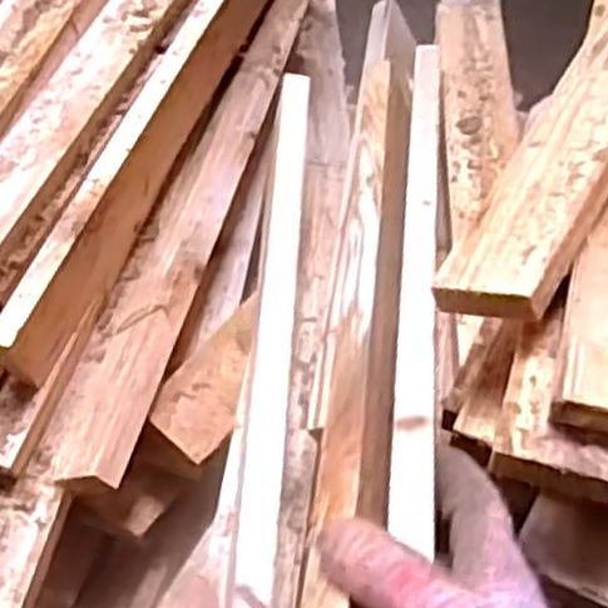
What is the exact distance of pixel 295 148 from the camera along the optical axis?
661mm

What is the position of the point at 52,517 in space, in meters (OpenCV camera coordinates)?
(-0.158, 0.134, 0.578)

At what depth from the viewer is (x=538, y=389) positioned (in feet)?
1.542

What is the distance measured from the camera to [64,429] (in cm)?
61.1

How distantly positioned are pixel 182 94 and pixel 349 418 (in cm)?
34.2

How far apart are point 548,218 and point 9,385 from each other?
0.345m

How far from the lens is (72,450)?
0.592m

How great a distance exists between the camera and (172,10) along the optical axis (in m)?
0.724

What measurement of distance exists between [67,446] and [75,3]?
369mm

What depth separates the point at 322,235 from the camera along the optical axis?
688 mm

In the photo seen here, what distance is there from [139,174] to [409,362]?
0.899ft

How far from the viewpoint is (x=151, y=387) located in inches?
22.91

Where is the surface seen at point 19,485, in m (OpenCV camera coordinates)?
(-0.182, 0.117, 0.587)

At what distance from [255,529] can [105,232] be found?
0.247m

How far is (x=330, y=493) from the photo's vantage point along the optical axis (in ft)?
1.394

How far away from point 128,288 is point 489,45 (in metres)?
0.376

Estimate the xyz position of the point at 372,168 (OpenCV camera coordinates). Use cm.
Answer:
(4.2, -8.7, 62.5)

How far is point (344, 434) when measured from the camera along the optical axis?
0.453 m
